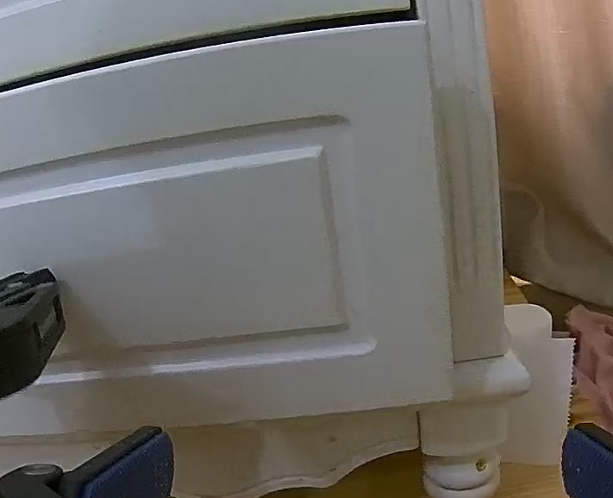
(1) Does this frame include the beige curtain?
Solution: yes
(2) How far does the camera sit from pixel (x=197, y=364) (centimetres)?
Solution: 35.2 cm
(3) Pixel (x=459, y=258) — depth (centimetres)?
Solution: 33.1 cm
